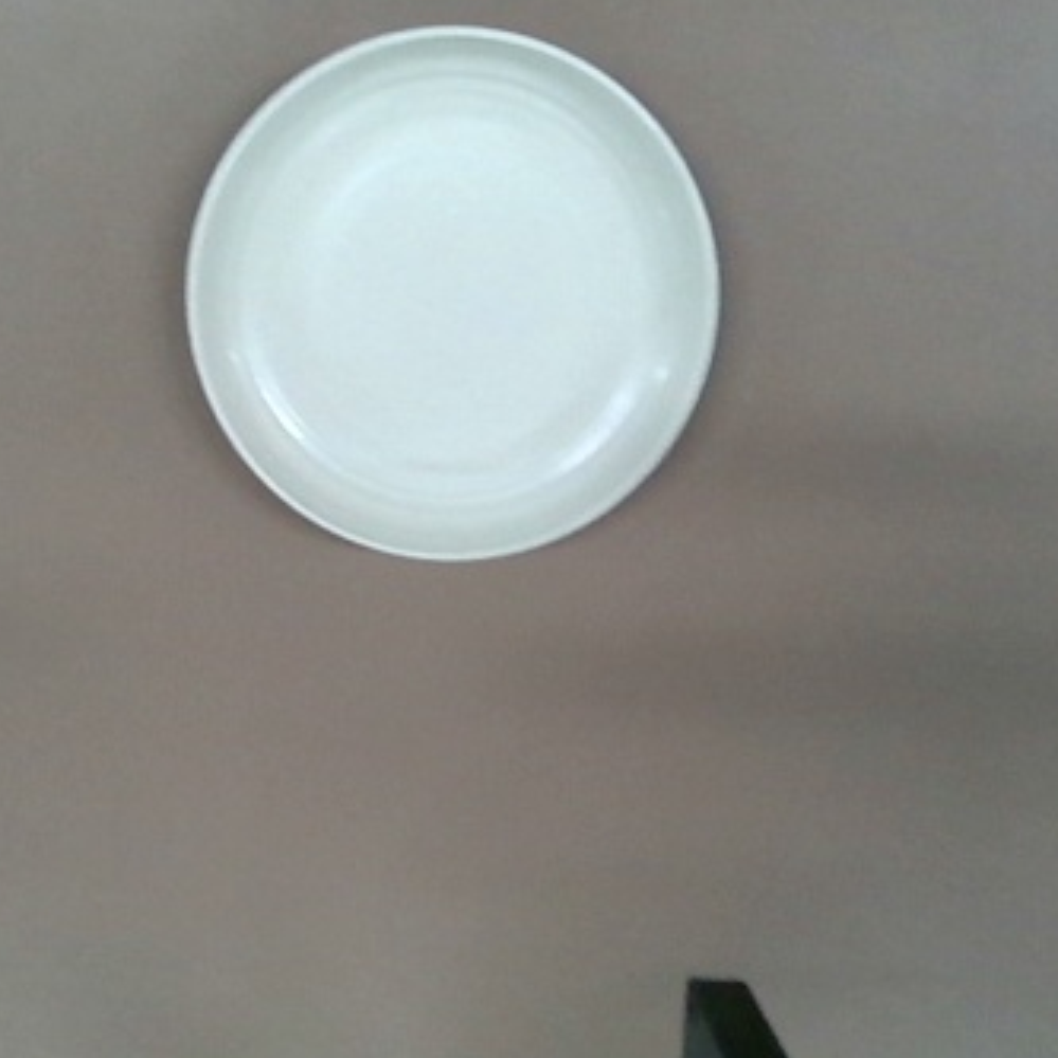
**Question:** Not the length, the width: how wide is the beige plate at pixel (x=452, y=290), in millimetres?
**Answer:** The beige plate at pixel (x=452, y=290): about 200 mm.

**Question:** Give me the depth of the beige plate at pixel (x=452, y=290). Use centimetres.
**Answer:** Somewhere near 47.5 cm.

